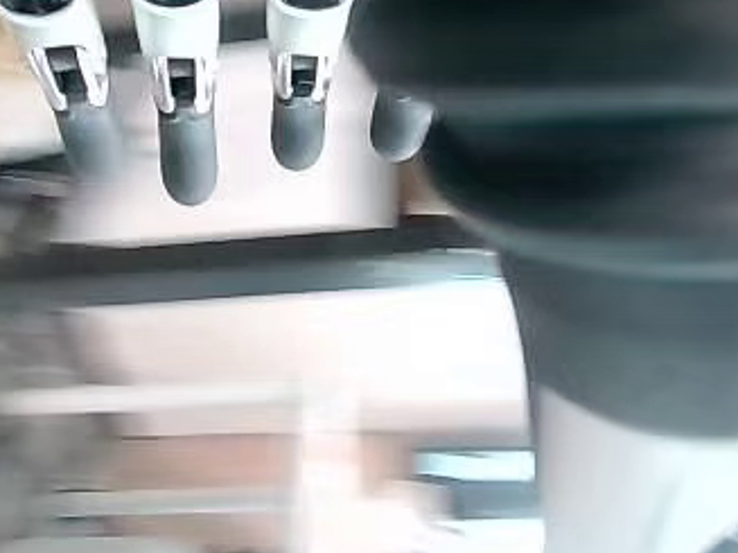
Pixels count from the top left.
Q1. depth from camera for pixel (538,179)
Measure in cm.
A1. 6.6 centimeters

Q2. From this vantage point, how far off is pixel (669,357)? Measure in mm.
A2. 82 millimeters

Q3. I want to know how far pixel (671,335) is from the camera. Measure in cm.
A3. 7.9 centimeters

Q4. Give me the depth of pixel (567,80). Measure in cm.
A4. 5.7 centimeters

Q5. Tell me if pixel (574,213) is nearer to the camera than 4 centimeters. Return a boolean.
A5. False

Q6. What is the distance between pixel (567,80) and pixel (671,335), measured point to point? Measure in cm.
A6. 3.5 centimeters

